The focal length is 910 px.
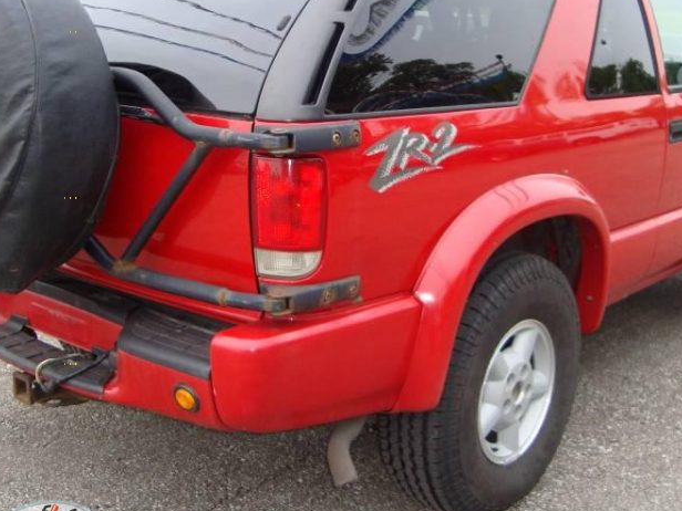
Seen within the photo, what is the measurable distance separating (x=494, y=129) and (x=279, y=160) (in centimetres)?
82

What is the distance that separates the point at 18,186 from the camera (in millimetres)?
2253

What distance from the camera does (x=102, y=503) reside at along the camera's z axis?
309cm

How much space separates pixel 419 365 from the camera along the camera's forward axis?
2.55 meters

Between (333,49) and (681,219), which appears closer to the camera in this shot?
(333,49)

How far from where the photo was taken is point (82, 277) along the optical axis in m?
2.79

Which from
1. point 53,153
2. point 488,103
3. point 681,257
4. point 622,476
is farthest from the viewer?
point 681,257

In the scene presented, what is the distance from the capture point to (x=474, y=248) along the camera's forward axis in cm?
262

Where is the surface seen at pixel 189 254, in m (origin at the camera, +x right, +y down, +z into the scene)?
(-0.41, 0.00, 2.46)

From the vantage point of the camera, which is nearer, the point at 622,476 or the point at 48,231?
the point at 48,231

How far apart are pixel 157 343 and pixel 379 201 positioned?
27.6 inches

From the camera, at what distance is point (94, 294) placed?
2.74m

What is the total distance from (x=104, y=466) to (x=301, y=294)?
4.72ft

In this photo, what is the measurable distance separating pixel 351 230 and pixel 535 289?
2.68 ft

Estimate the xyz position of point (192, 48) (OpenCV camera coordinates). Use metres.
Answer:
(-0.41, -0.58, 2.51)

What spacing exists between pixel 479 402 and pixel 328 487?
2.37 ft

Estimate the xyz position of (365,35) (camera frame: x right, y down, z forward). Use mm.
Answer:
(68, -597, 2442)

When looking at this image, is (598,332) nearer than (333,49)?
No

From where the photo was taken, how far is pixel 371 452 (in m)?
3.45

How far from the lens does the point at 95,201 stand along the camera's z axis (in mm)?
2429

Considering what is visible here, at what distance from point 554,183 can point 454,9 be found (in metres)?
0.66

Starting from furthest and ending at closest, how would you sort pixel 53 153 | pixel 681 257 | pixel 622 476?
pixel 681 257 → pixel 622 476 → pixel 53 153

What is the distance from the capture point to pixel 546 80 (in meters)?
3.02
